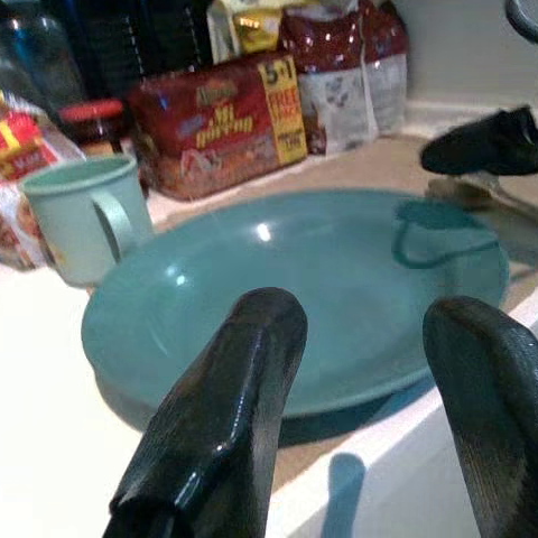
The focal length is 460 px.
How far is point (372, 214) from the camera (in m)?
0.322
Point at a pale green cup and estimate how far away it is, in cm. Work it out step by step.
Position in the image: (89, 206)
Edge pixels: (45, 238), (141, 195)
Span in pixels = √((141 - 45)² + (238 - 195)²) = 105 px
True span ≈ 7.2 cm
Distance = focal length · true span / span in pixels = 460 · 7.2 / 105 = 31.5 cm
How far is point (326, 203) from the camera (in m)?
0.339
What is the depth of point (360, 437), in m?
0.186
